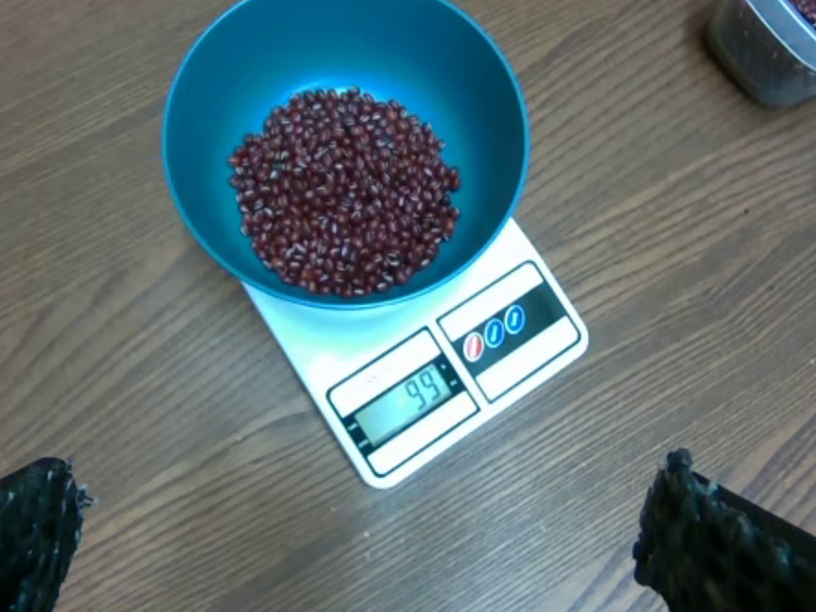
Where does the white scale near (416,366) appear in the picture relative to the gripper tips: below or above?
Above.
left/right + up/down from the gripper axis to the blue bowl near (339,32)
Left by 1.7 centimetres and up by 5.2 centimetres.
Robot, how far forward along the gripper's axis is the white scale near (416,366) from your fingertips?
About 20.4 centimetres.
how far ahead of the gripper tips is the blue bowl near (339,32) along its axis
About 27.5 centimetres.
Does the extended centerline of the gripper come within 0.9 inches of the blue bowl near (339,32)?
Nope.
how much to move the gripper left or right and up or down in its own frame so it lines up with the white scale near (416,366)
Right by 2.5 centimetres and down by 11.4 centimetres.
